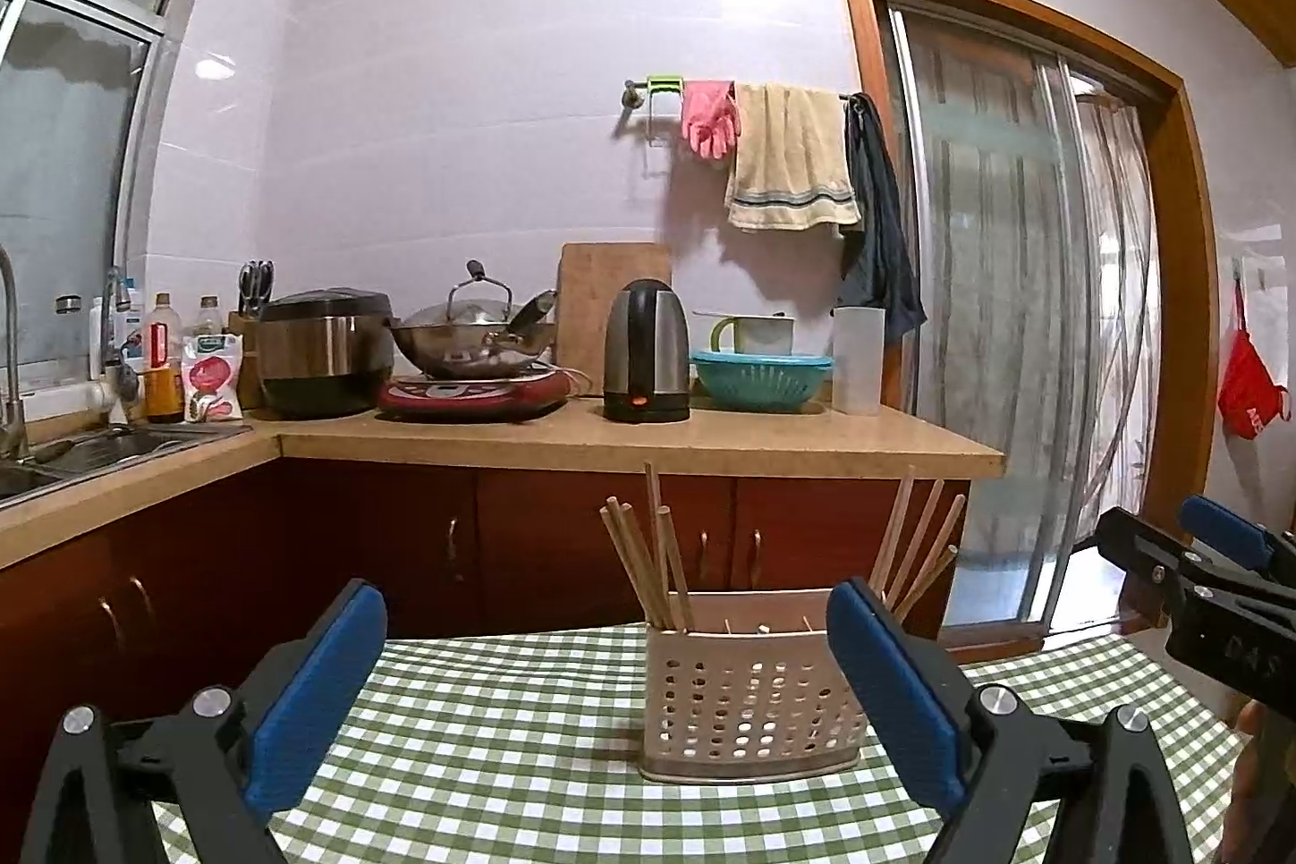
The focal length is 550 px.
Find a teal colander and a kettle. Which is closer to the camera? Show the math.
Teal colander: pixel (761, 379), depth ≈ 98.8 cm
Kettle: pixel (647, 351), depth ≈ 86.5 cm
Depths: 86.5 < 98.8
Answer: kettle
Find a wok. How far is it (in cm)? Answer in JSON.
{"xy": [475, 339], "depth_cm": 92.2}
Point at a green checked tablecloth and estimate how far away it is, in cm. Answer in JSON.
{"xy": [573, 823], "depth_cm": 32.7}
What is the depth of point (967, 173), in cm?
131.1
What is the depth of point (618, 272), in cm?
122.5
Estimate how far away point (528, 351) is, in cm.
100.7
